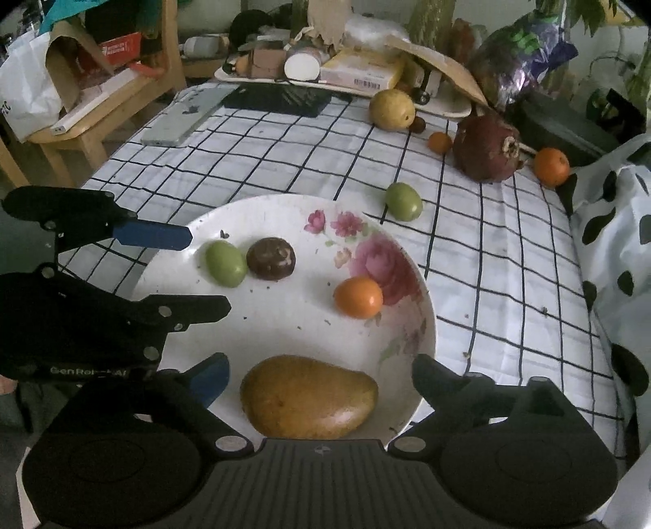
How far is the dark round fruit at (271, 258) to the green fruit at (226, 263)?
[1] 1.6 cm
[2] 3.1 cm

[2]

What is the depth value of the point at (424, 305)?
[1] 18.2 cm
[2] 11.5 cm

[1]

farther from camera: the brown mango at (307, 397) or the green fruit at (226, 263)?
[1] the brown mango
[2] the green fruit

[2]

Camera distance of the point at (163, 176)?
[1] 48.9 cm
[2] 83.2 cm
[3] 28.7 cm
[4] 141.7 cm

[3]

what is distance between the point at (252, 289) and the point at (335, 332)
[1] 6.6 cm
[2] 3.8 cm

[1]

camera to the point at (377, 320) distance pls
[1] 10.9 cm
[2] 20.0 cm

[2]

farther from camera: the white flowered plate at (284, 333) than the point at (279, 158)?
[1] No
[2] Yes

[1]

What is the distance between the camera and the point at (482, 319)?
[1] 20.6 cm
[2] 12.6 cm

[1]

